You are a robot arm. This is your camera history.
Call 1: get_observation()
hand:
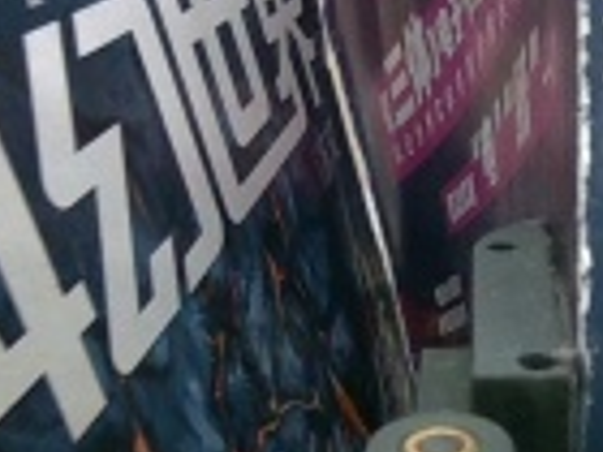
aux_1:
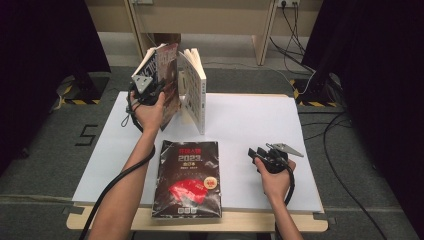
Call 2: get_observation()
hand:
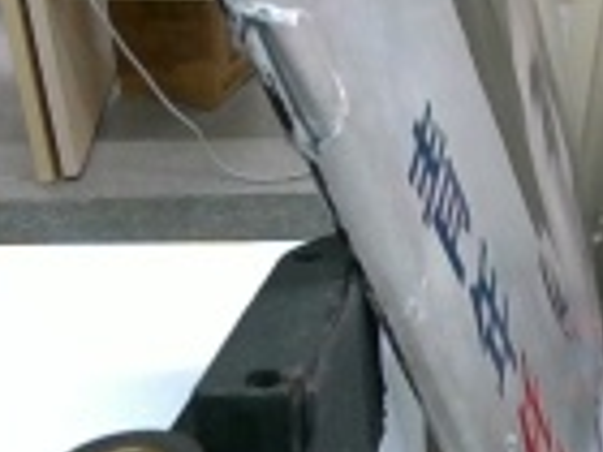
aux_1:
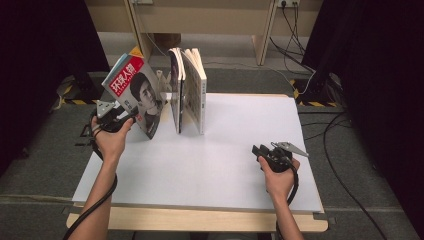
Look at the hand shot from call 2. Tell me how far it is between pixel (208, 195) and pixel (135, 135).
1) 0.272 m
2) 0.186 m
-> 1) 0.272 m
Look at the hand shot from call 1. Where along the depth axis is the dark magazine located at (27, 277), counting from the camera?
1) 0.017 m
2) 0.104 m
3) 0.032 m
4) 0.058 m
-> 2) 0.104 m
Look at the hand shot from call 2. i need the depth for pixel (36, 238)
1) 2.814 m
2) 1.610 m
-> 2) 1.610 m
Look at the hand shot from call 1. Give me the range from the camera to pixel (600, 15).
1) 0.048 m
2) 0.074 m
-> 2) 0.074 m
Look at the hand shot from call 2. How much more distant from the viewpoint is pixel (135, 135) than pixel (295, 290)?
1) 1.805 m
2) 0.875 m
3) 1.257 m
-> 1) 1.805 m
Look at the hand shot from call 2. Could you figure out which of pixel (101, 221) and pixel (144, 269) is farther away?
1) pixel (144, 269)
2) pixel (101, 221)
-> 2) pixel (101, 221)
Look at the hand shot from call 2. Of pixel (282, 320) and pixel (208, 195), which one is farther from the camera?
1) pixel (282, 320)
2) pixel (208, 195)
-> 2) pixel (208, 195)
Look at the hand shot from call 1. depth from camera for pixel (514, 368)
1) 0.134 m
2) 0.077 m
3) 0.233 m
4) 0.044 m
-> 2) 0.077 m
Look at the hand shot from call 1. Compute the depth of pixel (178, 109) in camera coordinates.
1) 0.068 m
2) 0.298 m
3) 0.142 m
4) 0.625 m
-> 3) 0.142 m
